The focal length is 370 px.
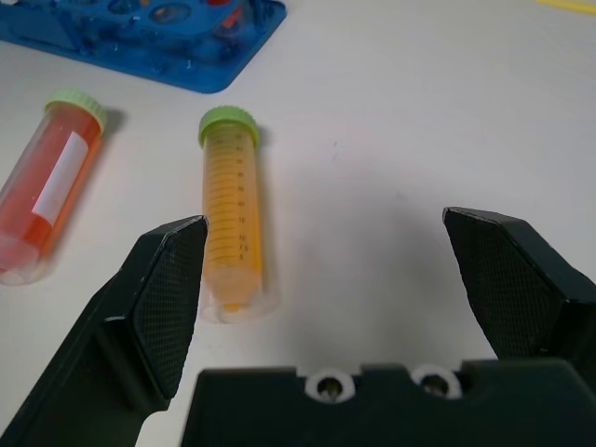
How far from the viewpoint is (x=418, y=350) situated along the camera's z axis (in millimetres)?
151

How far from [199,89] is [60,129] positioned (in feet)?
0.303

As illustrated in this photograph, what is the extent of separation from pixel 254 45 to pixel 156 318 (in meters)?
0.265

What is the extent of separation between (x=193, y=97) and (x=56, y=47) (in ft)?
0.443

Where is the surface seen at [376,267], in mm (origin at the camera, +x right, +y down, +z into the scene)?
(40, 22, 177)

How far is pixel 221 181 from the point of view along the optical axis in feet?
0.614

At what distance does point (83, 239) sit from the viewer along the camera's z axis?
7.70 inches

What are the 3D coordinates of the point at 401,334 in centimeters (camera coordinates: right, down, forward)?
(4.6, 4.8, 15.7)

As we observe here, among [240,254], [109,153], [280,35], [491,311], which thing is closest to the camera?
[491,311]

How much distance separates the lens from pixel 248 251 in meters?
0.168

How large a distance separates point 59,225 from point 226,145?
3.99 inches

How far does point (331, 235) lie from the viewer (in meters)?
0.190

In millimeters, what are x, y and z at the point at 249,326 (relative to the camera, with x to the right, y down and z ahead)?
(-20, 46, 164)

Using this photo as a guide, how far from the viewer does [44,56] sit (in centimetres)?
29.4

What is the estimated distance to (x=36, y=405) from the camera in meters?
0.050

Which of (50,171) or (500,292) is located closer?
(500,292)

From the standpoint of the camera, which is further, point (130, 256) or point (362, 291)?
point (362, 291)

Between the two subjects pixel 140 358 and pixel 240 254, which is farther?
pixel 240 254

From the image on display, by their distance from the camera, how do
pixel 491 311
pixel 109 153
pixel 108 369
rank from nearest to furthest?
pixel 108 369 < pixel 491 311 < pixel 109 153

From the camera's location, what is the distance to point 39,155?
0.667 ft

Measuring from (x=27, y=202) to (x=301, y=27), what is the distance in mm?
237

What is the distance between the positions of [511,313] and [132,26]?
0.270 metres

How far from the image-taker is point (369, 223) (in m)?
0.192
